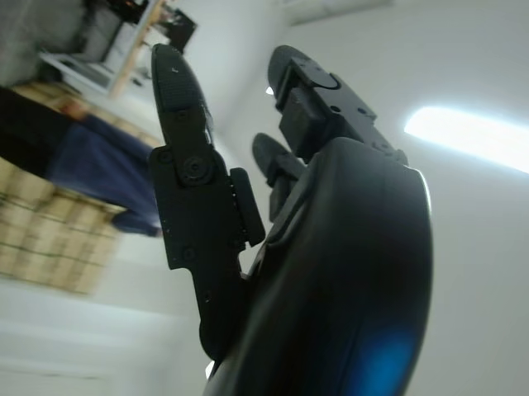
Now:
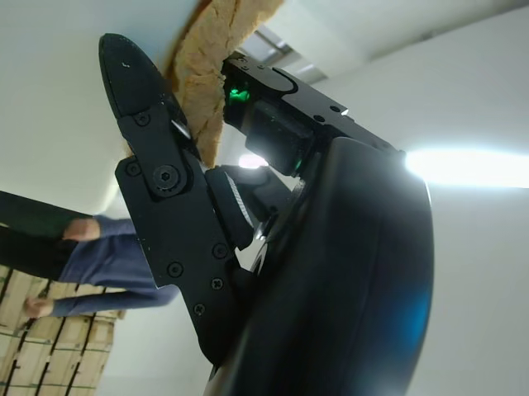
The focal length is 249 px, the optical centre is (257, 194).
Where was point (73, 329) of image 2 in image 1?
[85, 214]
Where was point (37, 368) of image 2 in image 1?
[51, 240]
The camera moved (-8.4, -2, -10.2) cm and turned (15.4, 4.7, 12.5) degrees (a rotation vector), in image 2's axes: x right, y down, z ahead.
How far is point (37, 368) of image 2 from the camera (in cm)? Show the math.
Same point in image 1: (51, 240)
Lens distortion: too large to triangulate
Depth ≈ 236.6 cm
